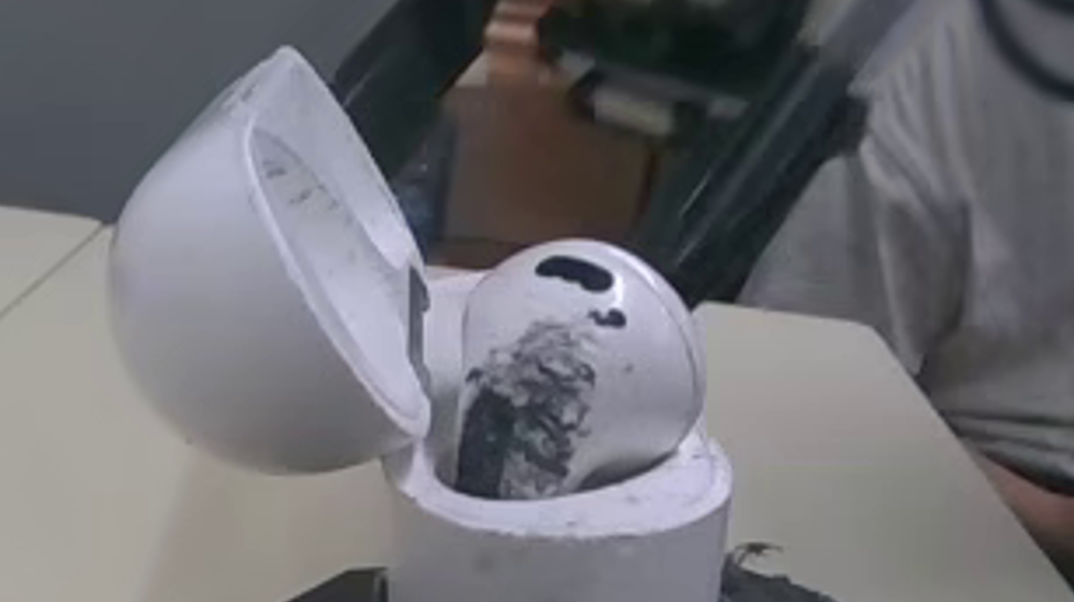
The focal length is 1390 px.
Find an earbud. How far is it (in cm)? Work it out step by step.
Location: (585, 372)
Opposite edges: (467, 371), (701, 371)
Span in pixels = 701 - 467 = 234 px
True span: about 1.4 cm
Distance = focal length * true span / span in pixels = 1390 * 1.4 / 234 = 8.3 cm
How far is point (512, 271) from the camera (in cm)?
8.2
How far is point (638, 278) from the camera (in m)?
0.08
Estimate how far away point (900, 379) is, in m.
0.86
